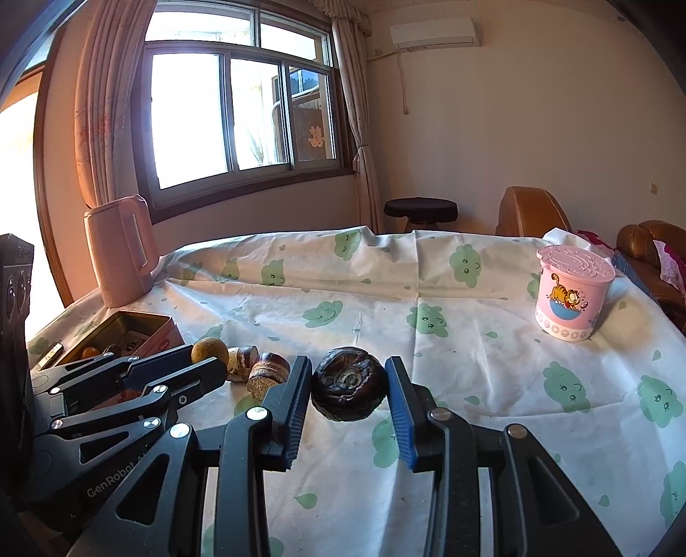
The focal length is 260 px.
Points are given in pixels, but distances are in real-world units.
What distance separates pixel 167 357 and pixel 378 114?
2668mm

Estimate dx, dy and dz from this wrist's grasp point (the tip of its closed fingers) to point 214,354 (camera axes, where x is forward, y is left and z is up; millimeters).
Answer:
(17, 83, -1)

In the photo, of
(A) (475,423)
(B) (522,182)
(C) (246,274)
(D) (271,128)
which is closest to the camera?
(A) (475,423)

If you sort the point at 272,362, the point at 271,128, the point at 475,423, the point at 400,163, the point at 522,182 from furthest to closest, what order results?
the point at 400,163
the point at 522,182
the point at 271,128
the point at 272,362
the point at 475,423

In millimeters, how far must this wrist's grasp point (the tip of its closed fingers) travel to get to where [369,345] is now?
120

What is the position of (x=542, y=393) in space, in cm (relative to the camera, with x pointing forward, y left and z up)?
(16.6, -16.7, -8.4)

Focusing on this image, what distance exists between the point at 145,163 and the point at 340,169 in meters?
1.554

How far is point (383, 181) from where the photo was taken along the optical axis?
7.772ft

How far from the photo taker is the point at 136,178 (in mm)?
827

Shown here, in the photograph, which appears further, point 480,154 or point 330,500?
point 480,154

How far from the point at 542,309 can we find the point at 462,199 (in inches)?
86.30

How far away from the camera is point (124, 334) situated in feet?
0.946

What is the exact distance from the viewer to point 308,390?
106 millimetres

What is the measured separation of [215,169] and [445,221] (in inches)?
64.40

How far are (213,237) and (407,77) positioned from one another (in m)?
2.181

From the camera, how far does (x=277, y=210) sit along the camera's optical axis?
63.40 inches

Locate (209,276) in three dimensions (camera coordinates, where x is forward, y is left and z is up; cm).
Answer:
(42.4, 24.5, 3.3)

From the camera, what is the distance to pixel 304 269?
1.266ft

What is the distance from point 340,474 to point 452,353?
149 mm

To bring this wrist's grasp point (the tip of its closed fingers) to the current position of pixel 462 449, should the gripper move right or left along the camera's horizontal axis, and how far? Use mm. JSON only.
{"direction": "right", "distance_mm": 31}

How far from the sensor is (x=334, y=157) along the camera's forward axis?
2.072 m

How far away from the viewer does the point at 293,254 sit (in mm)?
403

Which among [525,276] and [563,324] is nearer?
[563,324]

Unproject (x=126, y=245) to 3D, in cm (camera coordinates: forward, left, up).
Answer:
(38.2, 44.0, 9.9)

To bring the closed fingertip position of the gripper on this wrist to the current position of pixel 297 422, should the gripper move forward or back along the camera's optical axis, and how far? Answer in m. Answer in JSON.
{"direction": "back", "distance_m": 0.047}

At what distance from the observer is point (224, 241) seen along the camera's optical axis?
0.463 metres

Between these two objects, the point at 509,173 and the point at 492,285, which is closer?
the point at 492,285
